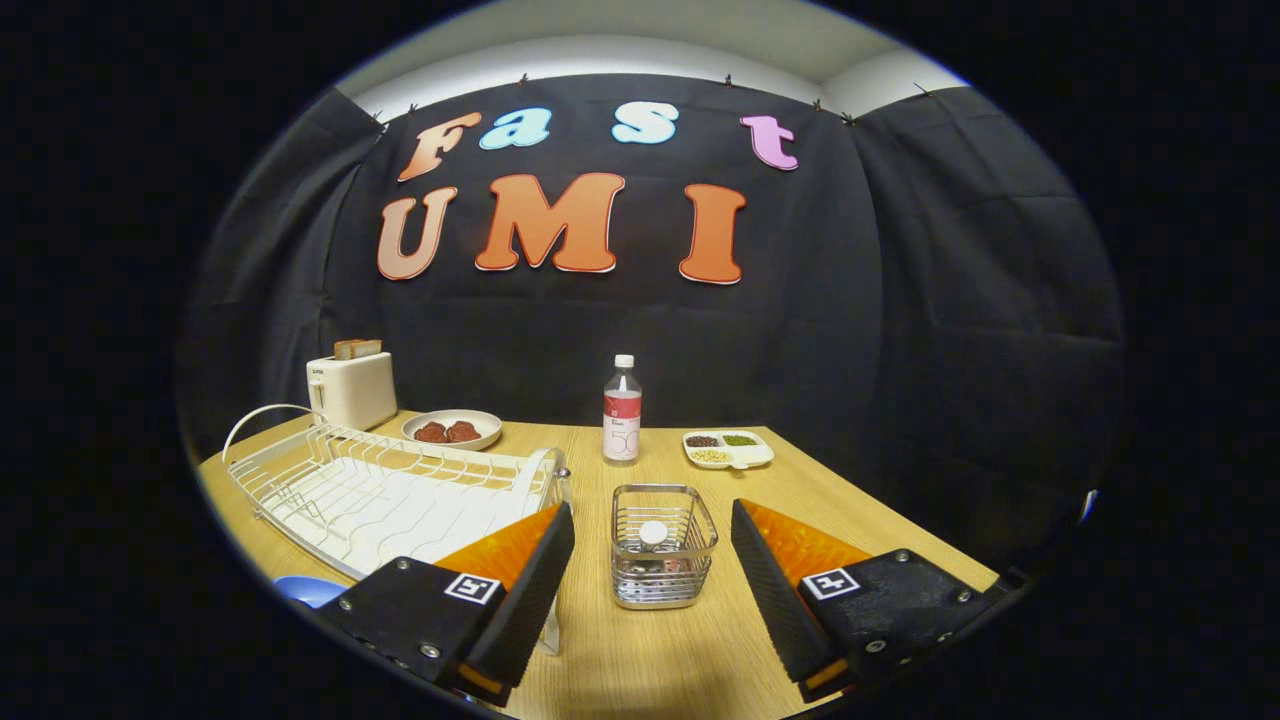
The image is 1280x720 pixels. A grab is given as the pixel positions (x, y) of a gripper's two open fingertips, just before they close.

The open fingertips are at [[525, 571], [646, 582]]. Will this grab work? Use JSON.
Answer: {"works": false, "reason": "finger_hits_object"}

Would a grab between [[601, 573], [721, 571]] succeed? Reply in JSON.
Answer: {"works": true}

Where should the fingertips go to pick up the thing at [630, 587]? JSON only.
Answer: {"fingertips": [[601, 564], [717, 568]]}

